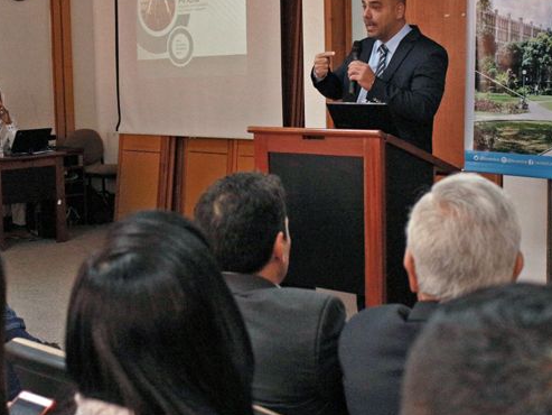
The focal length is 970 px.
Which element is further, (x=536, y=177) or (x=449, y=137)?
(x=449, y=137)

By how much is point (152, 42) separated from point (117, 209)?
163cm

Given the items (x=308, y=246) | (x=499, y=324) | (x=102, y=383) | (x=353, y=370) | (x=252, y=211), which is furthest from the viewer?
(x=308, y=246)

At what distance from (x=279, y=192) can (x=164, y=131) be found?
5.97m

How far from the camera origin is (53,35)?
31.5ft

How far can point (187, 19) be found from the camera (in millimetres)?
7957

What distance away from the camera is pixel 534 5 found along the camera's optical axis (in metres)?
4.69

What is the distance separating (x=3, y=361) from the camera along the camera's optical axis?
5.75 ft

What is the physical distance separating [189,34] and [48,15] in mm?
2292

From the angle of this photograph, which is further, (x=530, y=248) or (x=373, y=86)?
(x=530, y=248)

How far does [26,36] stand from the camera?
9.44m

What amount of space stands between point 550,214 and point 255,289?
10.3 ft

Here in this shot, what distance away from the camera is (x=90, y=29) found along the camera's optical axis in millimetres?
9729

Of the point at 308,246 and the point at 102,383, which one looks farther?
the point at 308,246

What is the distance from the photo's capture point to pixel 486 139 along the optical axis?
4950mm

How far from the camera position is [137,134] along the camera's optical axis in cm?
877

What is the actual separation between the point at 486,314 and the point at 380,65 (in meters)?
4.00

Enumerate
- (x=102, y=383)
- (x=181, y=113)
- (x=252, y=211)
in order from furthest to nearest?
(x=181, y=113)
(x=252, y=211)
(x=102, y=383)

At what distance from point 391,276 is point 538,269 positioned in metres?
1.57

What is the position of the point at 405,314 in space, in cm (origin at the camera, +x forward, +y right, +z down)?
(209, 28, 23)

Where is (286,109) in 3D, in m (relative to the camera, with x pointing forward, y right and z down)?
(7.43, 0.08, -0.75)

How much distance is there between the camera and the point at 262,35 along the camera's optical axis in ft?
24.3

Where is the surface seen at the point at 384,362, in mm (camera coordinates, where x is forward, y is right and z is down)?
(2040, 228, 325)
